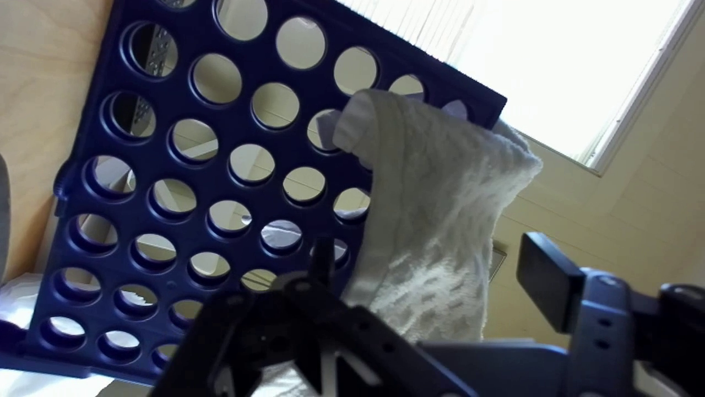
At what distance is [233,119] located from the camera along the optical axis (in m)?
0.208

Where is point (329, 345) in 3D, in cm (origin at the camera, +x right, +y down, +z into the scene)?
(-0.6, 3.4, 9.5)

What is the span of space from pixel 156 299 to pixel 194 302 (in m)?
0.021

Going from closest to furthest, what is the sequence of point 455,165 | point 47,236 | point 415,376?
point 415,376, point 455,165, point 47,236

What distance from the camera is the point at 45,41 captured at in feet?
0.751

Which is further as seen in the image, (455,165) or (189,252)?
(189,252)

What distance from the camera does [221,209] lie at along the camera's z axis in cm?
23.6

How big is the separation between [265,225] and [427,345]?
0.153 m

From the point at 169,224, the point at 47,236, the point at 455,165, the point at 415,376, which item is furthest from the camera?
the point at 47,236

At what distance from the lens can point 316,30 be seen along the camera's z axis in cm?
20.9

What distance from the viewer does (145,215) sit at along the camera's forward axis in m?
0.217

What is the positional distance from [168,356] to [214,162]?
0.134 meters

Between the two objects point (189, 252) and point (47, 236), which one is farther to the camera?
point (47, 236)

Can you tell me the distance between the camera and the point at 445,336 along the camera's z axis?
224mm

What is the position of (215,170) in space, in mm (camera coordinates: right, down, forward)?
(-74, -16, 215)

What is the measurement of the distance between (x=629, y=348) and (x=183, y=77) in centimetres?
20.1

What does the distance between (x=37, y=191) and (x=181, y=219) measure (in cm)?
14.6

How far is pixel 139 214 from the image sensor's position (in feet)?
0.708

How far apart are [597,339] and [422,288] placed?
10.2cm

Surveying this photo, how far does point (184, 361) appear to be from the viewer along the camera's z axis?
0.088 m

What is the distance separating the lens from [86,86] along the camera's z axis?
299mm

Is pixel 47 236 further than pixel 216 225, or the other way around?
pixel 47 236

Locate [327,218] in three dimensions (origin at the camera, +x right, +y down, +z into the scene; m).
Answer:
(-0.016, 0.010, 0.235)
